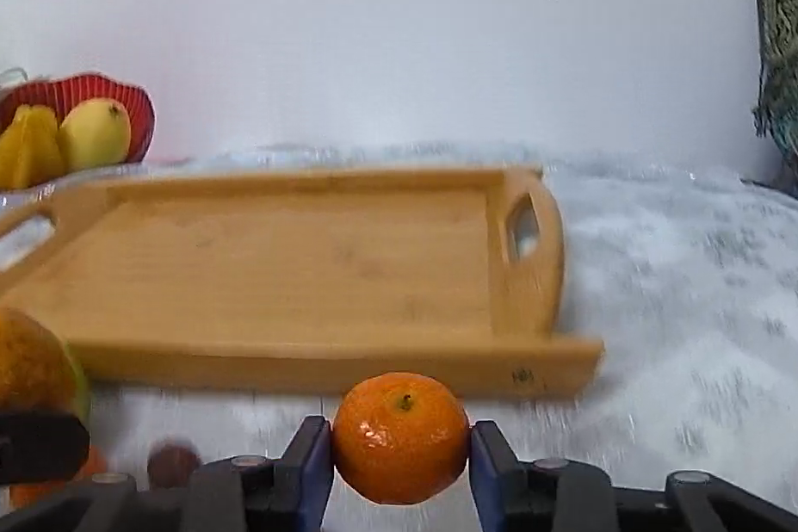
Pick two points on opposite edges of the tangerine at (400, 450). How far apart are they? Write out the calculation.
Actual size ≈ 3.1 cm
Endpoints: (400, 373), (400, 504)
Size in the image = 504 - 373 = 131 px
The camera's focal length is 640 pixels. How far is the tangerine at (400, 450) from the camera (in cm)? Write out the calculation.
Distance from the camera = focal length * actual size / size in the image = 640 * 3.1 / 131 = 15.1 cm
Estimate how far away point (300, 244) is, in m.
0.399
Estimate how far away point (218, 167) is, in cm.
64.4
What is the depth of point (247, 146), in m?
0.802
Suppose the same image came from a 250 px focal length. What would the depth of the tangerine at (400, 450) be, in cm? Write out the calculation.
Distance from the camera = focal length * actual size / size in the image = 250 * 3.1 / 131 = 5.9 cm
